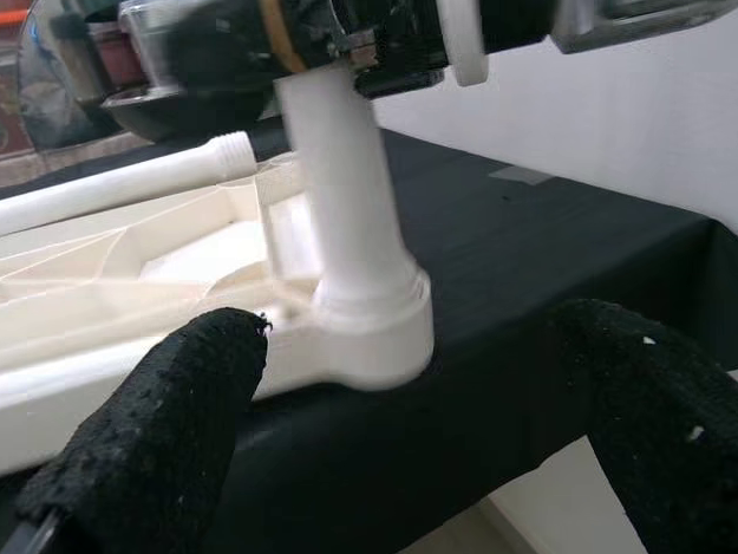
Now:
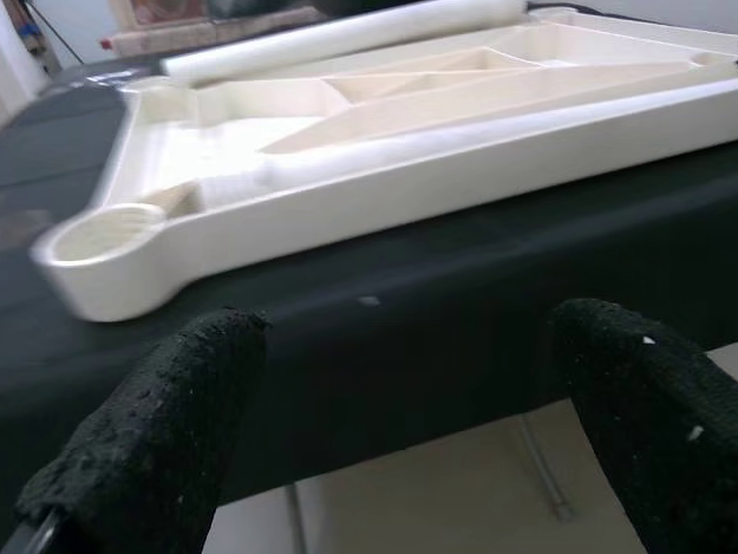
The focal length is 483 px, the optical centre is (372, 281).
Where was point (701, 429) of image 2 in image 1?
on the gripper
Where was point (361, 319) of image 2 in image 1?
out of view
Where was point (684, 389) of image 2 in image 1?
on the gripper
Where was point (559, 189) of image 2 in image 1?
hidden
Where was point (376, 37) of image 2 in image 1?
[73, 200]
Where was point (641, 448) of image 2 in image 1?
on the gripper
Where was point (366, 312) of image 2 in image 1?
out of view
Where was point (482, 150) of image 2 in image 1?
out of view
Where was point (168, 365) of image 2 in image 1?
on the gripper
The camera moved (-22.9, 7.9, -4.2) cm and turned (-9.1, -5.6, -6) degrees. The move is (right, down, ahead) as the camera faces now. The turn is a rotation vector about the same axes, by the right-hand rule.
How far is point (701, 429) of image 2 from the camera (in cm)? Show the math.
In image 1: it moves with the camera, so can't triangulate
Depth ≈ 6.0 cm
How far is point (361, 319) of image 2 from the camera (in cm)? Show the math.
In image 1: out of view, so can't triangulate
Depth ≈ 23.5 cm
